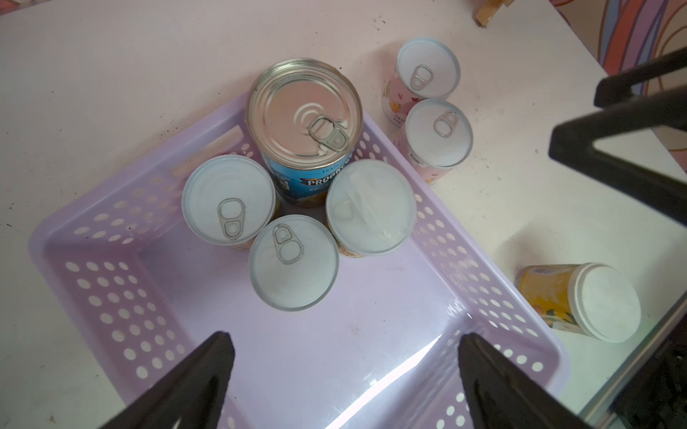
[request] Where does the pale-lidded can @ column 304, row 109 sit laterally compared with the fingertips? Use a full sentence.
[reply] Measured left/right from the fingertips, the pale-lidded can @ column 304, row 109 sits 0.030 m to the left.
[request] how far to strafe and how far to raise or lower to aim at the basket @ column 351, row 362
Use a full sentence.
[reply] For a straight-on approach to the basket, shift the end effector 0.008 m to the right and 0.152 m down.
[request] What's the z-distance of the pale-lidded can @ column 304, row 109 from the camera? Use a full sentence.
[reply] Measured from the camera, the pale-lidded can @ column 304, row 109 is 0.181 m away.
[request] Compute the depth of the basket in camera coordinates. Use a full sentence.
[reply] Looking through the camera, the basket is about 0.244 m away.
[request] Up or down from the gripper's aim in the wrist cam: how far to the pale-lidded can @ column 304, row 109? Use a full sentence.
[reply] The TCP, moving up or down in the tool frame to center on the pale-lidded can @ column 304, row 109, needs to go 0.070 m up.
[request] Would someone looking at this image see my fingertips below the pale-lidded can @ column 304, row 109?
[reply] Yes.
